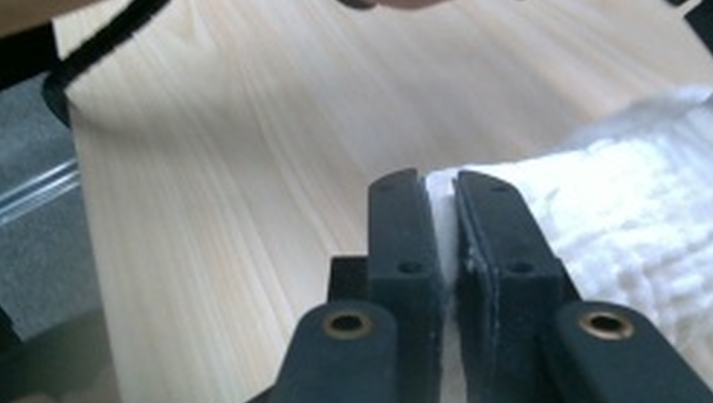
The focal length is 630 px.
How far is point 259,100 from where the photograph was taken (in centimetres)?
29.2

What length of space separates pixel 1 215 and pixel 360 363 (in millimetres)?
1440

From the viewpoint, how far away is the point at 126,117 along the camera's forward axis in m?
0.309

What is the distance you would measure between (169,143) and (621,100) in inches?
7.62

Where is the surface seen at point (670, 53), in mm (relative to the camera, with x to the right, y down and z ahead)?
(126, -59, 245)

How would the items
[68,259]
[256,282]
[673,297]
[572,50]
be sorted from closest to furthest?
[673,297] < [256,282] < [572,50] < [68,259]

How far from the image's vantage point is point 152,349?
22.1 centimetres

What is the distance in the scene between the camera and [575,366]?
0.063 meters

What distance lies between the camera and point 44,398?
335 mm

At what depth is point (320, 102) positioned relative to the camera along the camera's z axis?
10.98 inches

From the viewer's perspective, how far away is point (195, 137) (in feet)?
0.939

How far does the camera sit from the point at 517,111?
247 millimetres

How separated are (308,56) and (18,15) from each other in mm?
128

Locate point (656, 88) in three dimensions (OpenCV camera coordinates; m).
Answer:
(0.115, -0.043, 0.236)

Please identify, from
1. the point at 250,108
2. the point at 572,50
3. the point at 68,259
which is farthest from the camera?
the point at 68,259

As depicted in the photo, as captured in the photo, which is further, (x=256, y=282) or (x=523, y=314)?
(x=256, y=282)

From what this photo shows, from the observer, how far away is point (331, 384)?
6.1cm

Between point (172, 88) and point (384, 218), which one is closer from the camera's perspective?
point (384, 218)

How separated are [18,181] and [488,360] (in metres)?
1.477

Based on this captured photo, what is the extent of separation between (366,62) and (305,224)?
9.2 centimetres

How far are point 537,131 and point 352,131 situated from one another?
2.96 inches

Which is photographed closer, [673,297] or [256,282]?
[673,297]

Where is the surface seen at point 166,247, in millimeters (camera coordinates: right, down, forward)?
(-74, 18, 248)
